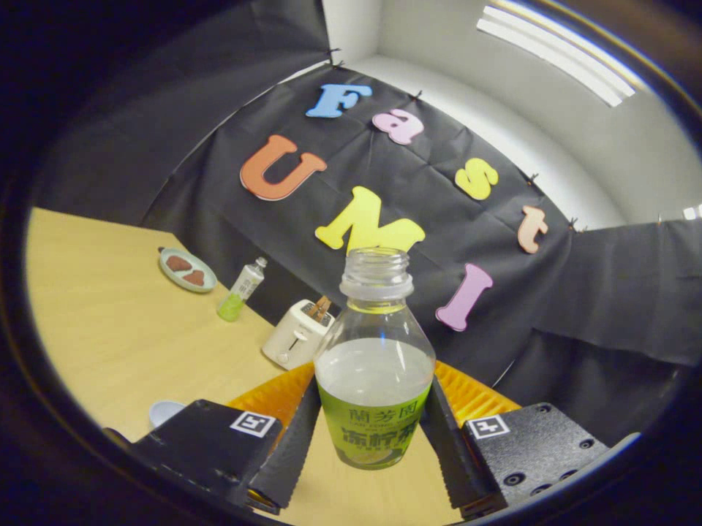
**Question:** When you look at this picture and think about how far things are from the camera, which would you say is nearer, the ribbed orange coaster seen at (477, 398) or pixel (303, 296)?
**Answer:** ribbed orange coaster seen at (477, 398)

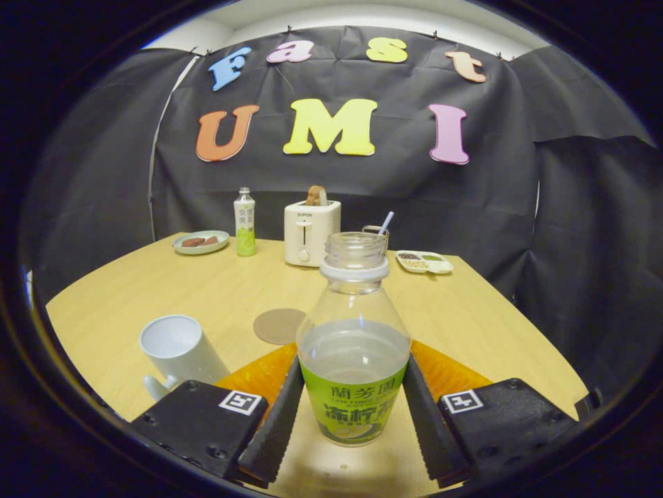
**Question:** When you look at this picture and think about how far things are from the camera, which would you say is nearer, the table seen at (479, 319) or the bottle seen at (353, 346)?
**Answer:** bottle

